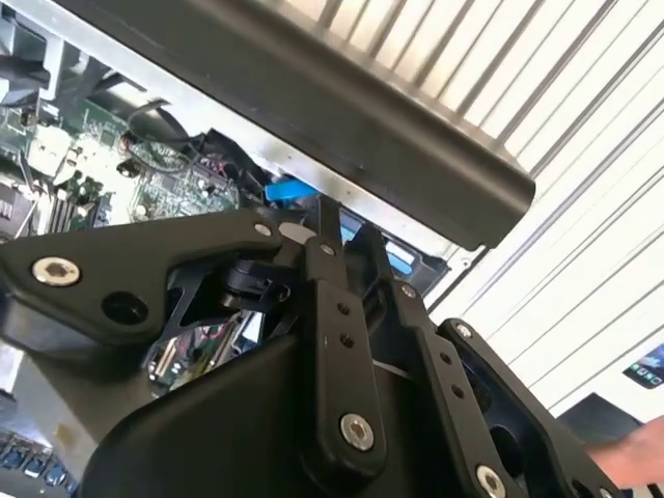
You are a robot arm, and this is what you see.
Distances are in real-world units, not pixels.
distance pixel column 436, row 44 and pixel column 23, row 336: 11.7 in
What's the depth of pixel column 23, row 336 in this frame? 2.5 in
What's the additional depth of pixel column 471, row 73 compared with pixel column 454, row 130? 5.1 in
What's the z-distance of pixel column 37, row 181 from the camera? 14.5 in
